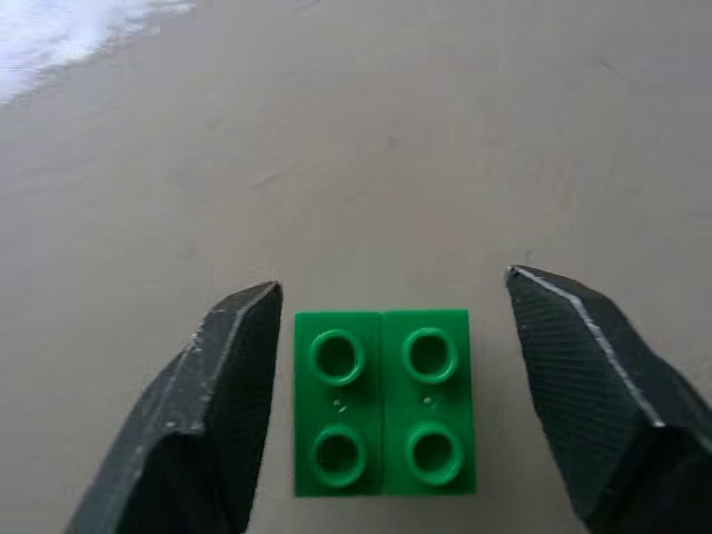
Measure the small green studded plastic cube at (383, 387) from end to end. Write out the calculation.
True size ≈ 3.6 cm
Edges: (383, 313), (385, 493)
Apparent size = √((385 − 383)² + (493 − 313)²) = 180 px
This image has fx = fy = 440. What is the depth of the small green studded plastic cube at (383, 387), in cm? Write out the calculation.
Depth = focal length × true size / apparent size = 440 × 3.6 / 180 = 8.8 cm
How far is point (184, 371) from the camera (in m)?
0.065
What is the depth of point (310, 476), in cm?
8.8
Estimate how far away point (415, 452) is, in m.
0.088
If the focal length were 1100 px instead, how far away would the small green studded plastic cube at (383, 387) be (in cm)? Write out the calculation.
Depth = focal length × true size / apparent size = 1100 × 3.6 / 180 = 22.0 cm
